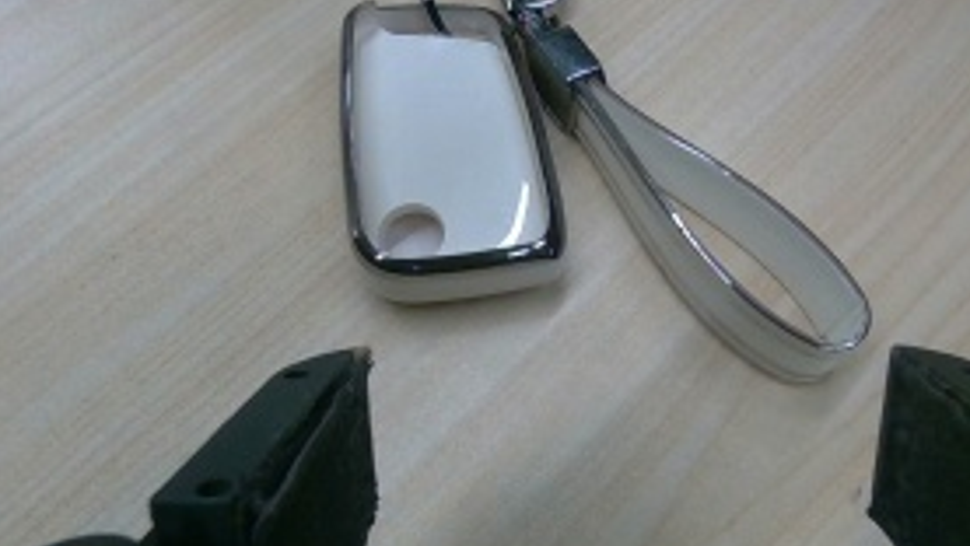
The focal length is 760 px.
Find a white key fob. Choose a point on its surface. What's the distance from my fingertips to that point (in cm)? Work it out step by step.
Where the fingertips would meet: at (632, 390), depth ≈ 11.4 cm
White key fob: at (449, 180), depth ≈ 14.5 cm
Forward = object depth − fingertip depth = 14.5 − 11.4 = 3.1 cm
Right of the fingertips ≈ -3.2 cm
Down from the fingertips ≈ -3.8 cm
Total distance = √(forward² + right² + down²) = √(3.1² + (-3.2)² + (-3.8)²) = 5.9 cm
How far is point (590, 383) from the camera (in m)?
0.15
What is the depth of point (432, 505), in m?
0.14
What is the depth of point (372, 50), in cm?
15.5
